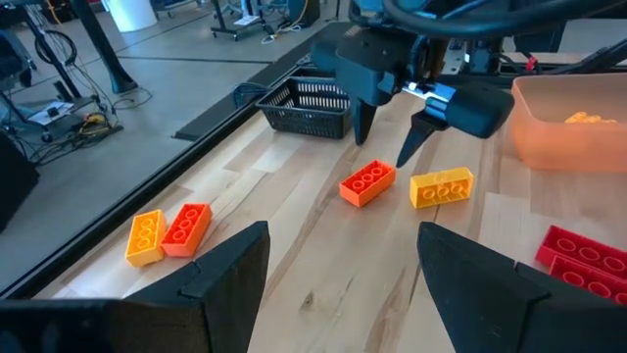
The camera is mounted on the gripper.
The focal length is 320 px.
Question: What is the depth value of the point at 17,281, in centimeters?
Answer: It's roughly 33.4 cm from the lens.

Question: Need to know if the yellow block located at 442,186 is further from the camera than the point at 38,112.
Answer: No.

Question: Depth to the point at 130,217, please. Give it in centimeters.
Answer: Roughly 41.5 cm.

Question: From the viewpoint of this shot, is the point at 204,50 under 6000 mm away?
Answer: Yes.

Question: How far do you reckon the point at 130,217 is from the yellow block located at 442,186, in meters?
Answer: Straight line: 0.390 m.

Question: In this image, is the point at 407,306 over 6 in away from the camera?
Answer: Yes.

